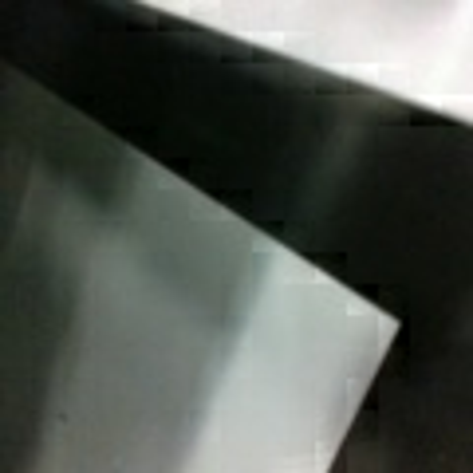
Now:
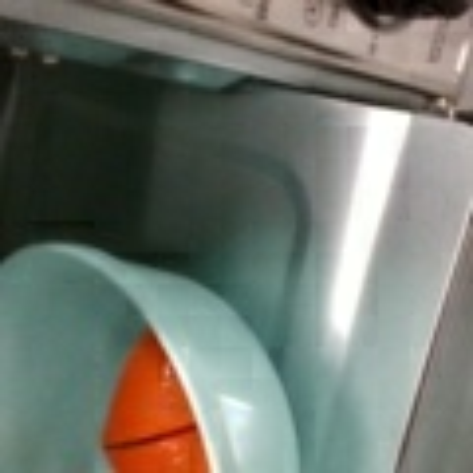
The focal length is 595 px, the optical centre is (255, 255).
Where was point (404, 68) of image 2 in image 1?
out of view
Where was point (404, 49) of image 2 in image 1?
out of view
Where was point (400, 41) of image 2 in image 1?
out of view
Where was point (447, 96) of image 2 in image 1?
out of view
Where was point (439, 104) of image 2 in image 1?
out of view
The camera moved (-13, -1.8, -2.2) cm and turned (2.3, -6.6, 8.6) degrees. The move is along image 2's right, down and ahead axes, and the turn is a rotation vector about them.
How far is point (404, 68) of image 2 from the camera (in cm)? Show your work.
Same point in image 1: out of view, so can't triangulate
Estimated depth ≈ 18.1 cm
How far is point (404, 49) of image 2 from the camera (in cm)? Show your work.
Same point in image 1: out of view, so can't triangulate
Estimated depth ≈ 17.7 cm
